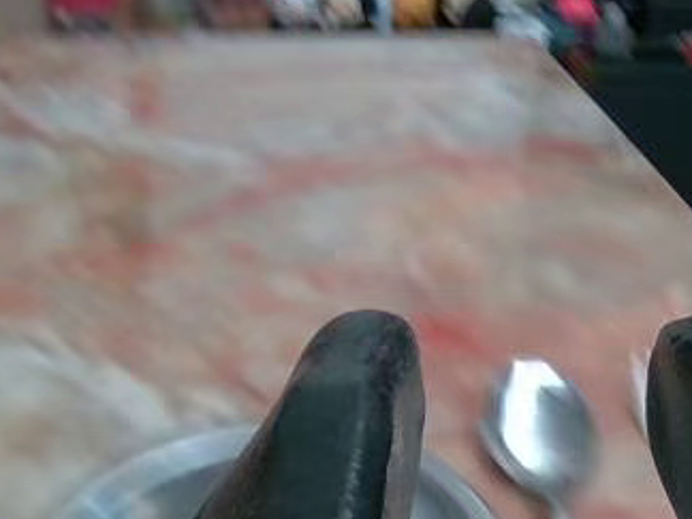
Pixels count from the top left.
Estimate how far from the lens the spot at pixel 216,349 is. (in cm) 38.6 centimeters.
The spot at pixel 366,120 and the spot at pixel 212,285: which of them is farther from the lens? The spot at pixel 366,120.
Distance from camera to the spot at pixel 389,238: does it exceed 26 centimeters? Yep.
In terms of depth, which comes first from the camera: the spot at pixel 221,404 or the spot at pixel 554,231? The spot at pixel 221,404.
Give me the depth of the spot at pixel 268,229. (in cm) 50.0 centimeters.
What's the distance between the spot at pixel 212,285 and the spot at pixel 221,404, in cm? 10.4 centimeters.
